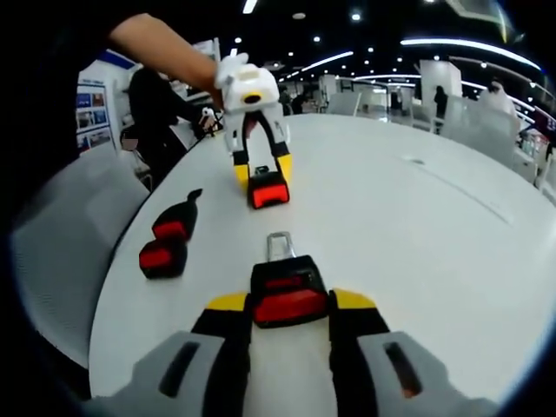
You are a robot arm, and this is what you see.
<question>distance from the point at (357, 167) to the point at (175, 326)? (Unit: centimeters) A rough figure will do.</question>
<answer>about 36 cm</answer>
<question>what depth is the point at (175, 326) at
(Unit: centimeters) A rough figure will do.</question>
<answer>about 11 cm</answer>
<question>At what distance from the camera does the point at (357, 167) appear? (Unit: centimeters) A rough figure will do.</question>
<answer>about 32 cm</answer>
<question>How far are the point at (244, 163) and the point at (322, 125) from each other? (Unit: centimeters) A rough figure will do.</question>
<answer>about 71 cm</answer>
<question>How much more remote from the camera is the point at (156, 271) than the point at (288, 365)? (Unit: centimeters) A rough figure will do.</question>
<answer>about 6 cm</answer>
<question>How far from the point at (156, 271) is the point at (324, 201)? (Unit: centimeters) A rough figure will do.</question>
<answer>about 21 cm</answer>
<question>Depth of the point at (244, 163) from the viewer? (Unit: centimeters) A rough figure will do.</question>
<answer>about 25 cm</answer>
